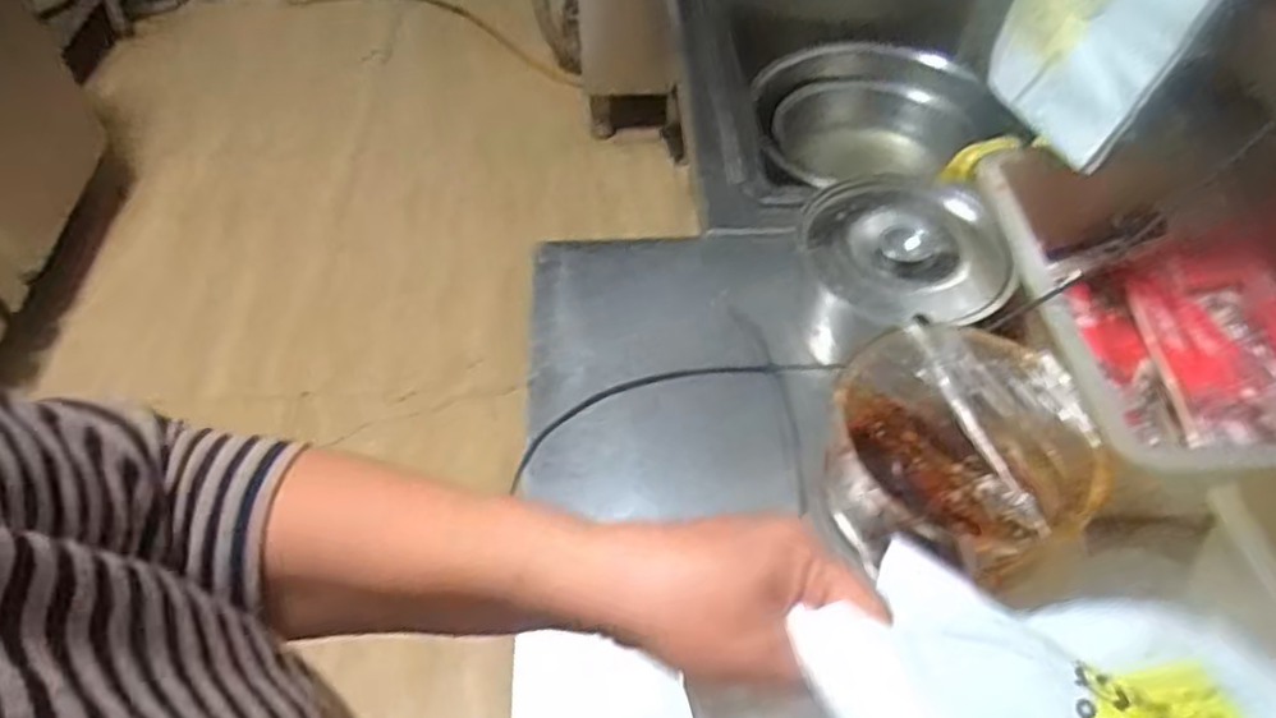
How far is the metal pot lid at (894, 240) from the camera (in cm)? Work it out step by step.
Opposite edges: (799, 248), (1008, 248)
True size ≈ 17.0 cm
Size in the image = 1008 − 799 = 209 px
Focal length ≈ 840 px
Distance = focal length × true size ÷ size in the image = 840 × 17.0 ÷ 209 = 68.3 cm
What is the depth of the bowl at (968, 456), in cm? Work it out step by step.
Opposite edges: (825, 455), (1110, 456)
True size ≈ 19.5 cm
Size in the image = √((1110 − 825)² + (456 − 455)²) = 285 px
Distance = focal length × true size ÷ size in the image = 840 × 19.5 ÷ 285 = 57.5 cm
